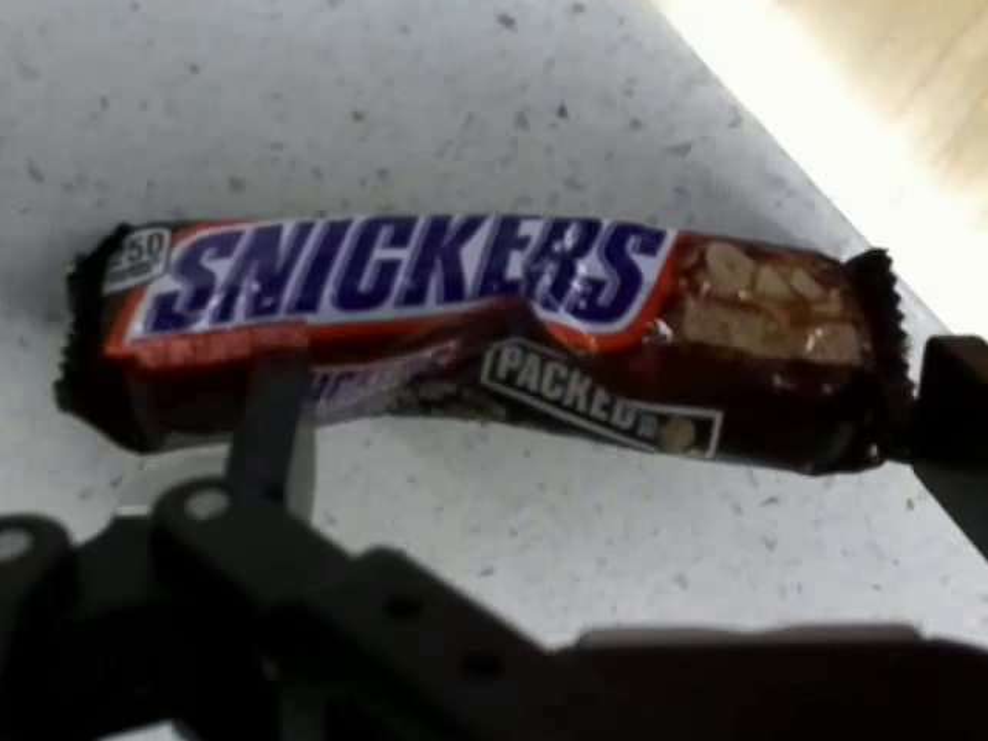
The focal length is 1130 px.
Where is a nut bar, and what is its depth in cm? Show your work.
Position in the image: (659, 339)
Endpoints: (73, 324), (906, 351)
Span in pixels = √((906 − 73)² + (351 − 324)²) = 833 px
Actual span ≈ 12.2 cm
Distance = focal length × actual span / span in pixels = 1130 × 12.2 / 833 = 16.5 cm
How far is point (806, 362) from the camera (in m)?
0.16
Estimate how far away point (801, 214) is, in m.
0.18
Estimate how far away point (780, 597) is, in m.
0.20
